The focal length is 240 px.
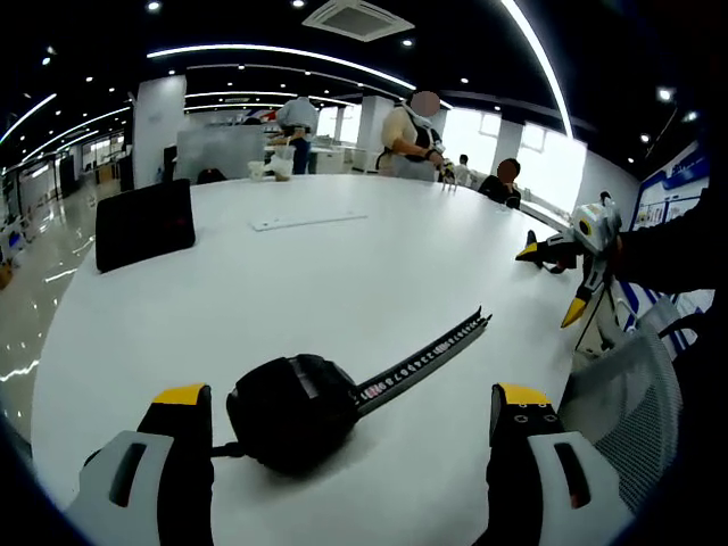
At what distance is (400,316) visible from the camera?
316mm

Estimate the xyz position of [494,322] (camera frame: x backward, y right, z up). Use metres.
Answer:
(-0.329, 0.213, -0.074)

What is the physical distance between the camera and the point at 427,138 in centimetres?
145.5

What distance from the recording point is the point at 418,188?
122.8 cm

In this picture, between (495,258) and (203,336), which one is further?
(495,258)

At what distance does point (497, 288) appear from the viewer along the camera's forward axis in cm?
42.1

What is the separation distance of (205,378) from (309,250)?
29.3 centimetres

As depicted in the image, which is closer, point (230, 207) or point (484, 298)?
point (484, 298)

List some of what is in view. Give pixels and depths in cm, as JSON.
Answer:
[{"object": "blade", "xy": [427, 356], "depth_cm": 24.2}, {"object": "case", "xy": [294, 410], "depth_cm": 10.6}]

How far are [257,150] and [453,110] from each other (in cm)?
584.2

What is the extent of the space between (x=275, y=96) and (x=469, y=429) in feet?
22.845

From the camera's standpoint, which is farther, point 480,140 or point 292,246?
point 480,140

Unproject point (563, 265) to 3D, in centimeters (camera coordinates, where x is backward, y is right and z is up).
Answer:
(-30.0, 35.2, 1.6)

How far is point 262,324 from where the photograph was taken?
0.850 ft

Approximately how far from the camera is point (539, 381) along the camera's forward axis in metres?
0.232

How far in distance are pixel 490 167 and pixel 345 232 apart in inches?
212.43

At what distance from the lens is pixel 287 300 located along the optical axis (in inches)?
11.99

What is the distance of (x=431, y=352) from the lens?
0.250 m
